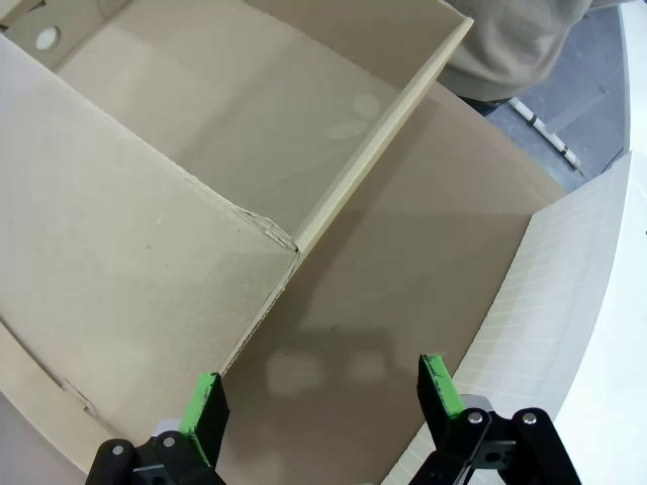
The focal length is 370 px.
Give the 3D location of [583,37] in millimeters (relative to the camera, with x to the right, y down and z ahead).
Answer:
(1759, -1434, 1714)

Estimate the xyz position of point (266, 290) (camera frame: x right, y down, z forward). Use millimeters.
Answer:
(-24, 17, 152)

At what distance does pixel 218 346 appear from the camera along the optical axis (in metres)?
0.165

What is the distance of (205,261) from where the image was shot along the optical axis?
15.5cm

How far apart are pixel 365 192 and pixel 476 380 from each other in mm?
169

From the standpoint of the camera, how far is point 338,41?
0.304m

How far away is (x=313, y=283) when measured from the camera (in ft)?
0.888

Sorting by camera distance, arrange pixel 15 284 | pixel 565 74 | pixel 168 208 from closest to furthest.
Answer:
pixel 168 208 → pixel 15 284 → pixel 565 74

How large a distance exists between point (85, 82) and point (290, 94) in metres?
0.204

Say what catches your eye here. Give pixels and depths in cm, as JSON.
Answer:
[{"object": "white box", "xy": [567, 303], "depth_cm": 18.5}]

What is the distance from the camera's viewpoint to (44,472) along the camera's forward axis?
201 mm

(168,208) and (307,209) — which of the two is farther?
(307,209)

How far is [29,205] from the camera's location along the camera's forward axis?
0.172 m

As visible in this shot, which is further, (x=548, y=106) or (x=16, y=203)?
(x=548, y=106)

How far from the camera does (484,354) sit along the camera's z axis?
24.8 cm

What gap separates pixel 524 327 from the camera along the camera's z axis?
0.220 m

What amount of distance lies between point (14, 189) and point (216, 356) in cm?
17.2
